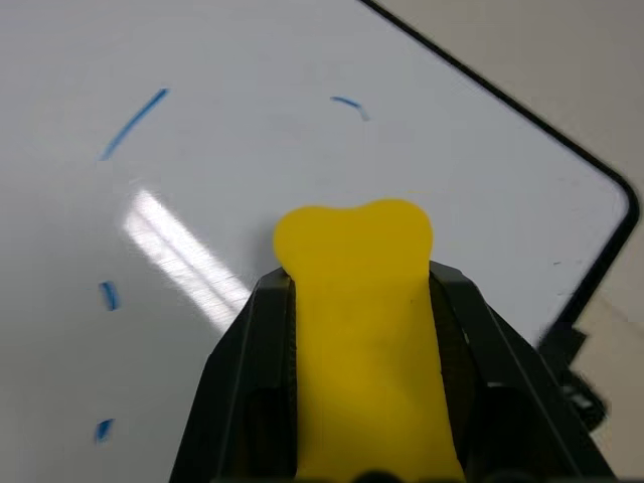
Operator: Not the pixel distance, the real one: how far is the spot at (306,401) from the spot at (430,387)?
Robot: 0.9 inches
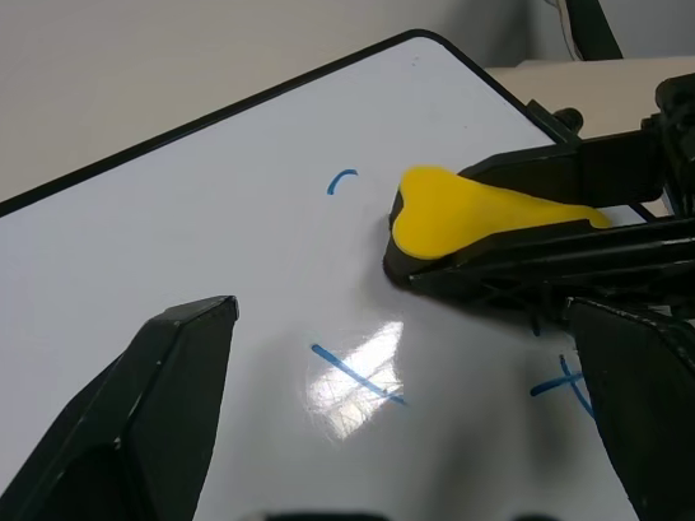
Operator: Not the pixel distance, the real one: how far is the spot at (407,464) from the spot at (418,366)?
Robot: 1.1 inches
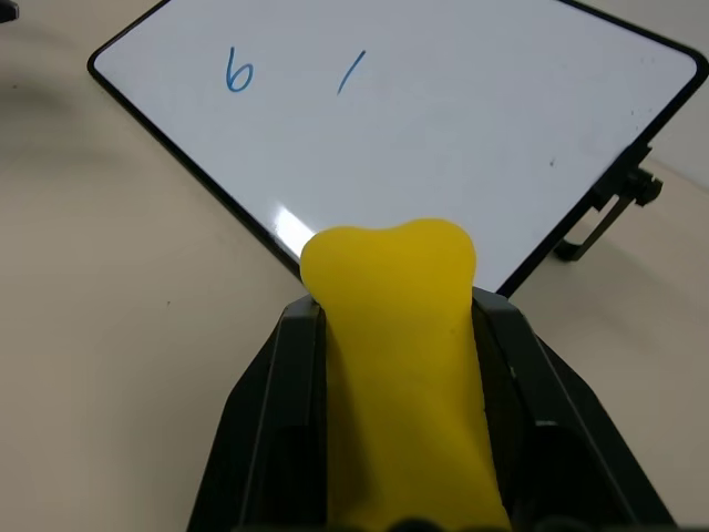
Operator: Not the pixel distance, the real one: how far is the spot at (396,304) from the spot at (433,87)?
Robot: 5.7 inches
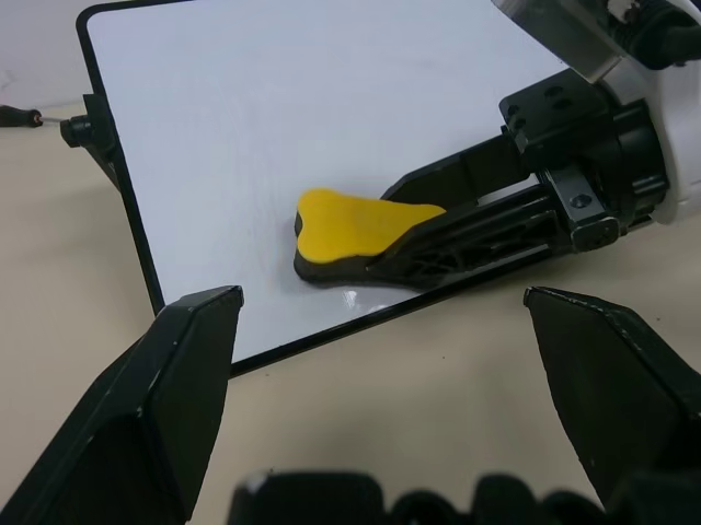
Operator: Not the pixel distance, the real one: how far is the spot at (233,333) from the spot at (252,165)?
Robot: 4.5 inches
